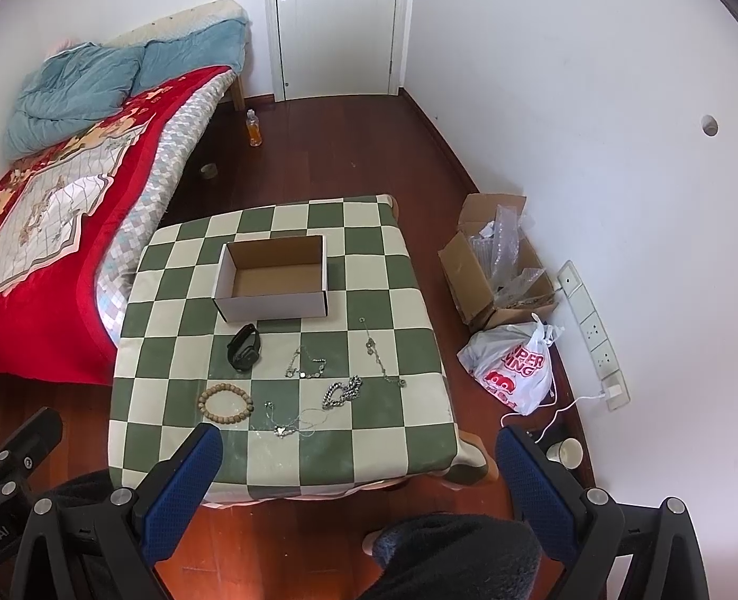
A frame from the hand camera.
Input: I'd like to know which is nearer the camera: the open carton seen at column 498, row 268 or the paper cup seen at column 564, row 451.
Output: The paper cup
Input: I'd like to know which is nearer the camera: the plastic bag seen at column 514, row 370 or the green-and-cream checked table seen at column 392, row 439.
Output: The green-and-cream checked table
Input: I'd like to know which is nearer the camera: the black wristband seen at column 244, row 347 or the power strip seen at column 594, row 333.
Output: The black wristband
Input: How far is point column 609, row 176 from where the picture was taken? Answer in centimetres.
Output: 59.9 cm
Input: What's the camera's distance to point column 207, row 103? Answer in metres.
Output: 1.100 m
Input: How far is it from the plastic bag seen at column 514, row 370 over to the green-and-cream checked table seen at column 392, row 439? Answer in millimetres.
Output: 490 mm
